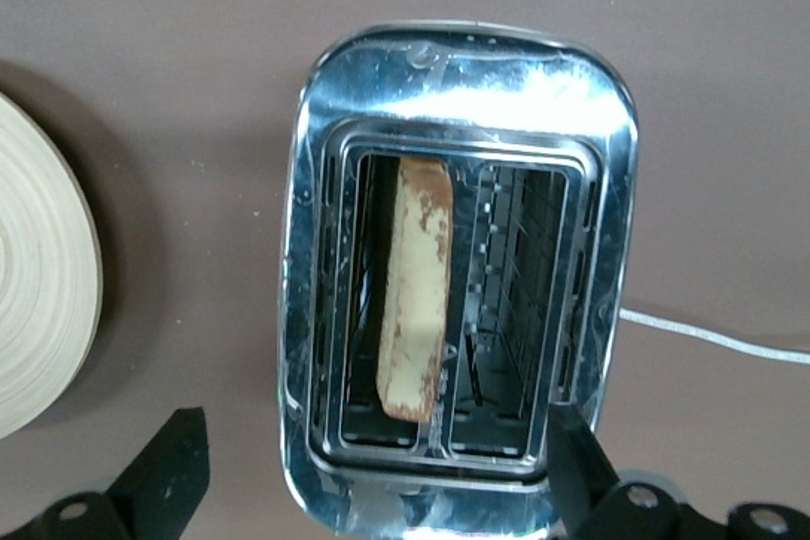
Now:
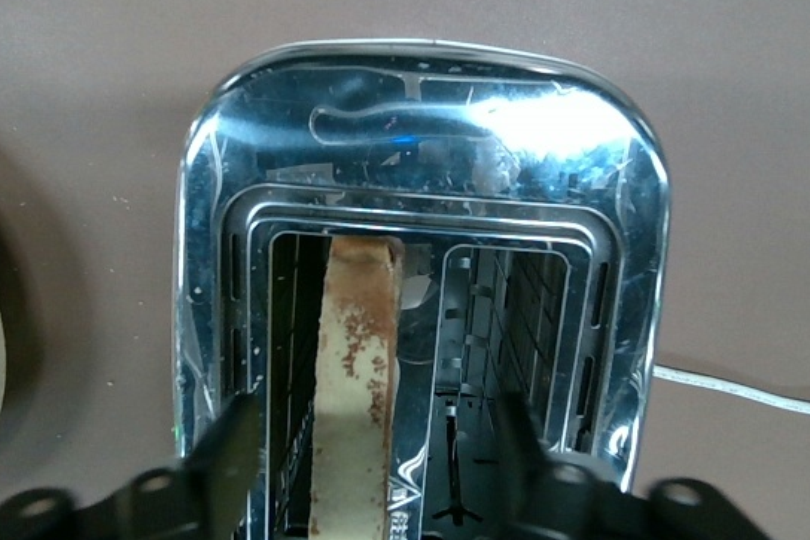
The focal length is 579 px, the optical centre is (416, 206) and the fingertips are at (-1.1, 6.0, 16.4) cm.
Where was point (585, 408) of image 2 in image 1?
[579, 291]
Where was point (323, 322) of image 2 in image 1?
[404, 201]
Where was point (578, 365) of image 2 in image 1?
[573, 256]
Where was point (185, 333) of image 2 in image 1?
[294, 226]
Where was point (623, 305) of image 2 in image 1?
[605, 209]
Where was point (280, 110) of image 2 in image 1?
[371, 66]
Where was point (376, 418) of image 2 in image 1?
[441, 259]
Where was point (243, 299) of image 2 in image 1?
[336, 204]
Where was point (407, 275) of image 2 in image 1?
[452, 189]
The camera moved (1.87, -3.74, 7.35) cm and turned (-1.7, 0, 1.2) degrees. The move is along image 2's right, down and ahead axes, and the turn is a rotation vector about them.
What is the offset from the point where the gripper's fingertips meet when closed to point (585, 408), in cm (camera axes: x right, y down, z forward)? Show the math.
In image 1: (579, 291)
Lens distortion: small
Corrected for the turn = (579, 291) rotated by (1.7, 0, -1.2) degrees = (580, 270)
Disparity in y = 270 − 408 = -138 px
Pixels from centre = 270 − 206 = 64 px
Depth = (focal length × move down − pixels from centre × move ahead) ÷ disparity = (579 × (-3.74) − 64 × 7.35) ÷ (-138) = (-2165.46 − 470.4) ÷ (-138) = -2635.86 ÷ (-138) = 19.1 cm
Right of the camera = (x − centre x) × depth ÷ focal length = (585 − 416) × 19.1 ÷ 579 = 5.6 cm
Down from the camera = (y − centre y) × depth ÷ focal length = (408 − 206) × 19.1 ÷ 579 = 6.7 cm
Offset = (right, down, depth) − fingertips = (5.6, 6.7, 19.1) − (-1.1, 6.0, 16.4) = (6.7, 0.7, 2.7) cm
Between the fingers? no
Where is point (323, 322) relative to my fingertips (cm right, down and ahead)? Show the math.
In image 1: (404, 201)
Lens distortion: small
Corrected for the turn = (404, 201) rotated by (1.7, 0, -1.2) degrees = (404, 184)
Disparity in y = 184 − 322 = -138 px
Pixels from centre = 184 − 206 = -22 px
Depth = (focal length × move down − pixels from centre × move ahead) ÷ disparity = (579 × (-3.74) − (-22) × 7.35) ÷ (-138) = (-2165.46 − (-161.7)) ÷ (-138) = -2003.76 ÷ (-138) = 14.5 cm
Right of the camera = (x − centre x) × depth ÷ focal length = (323 − 416) × 14.5 ÷ 579 = -2.3 cm
Down from the camera = (y − centre y) × depth ÷ focal length = (322 − 206) × 14.5 ÷ 579 = 2.9 cm
Offset = (right, down, depth) − fingertips = (-2.3, 2.9, 14.5) − (-1.1, 6.0, 16.4) = (-1.2, -3.1, -1.9) cm
Between the fingers? no
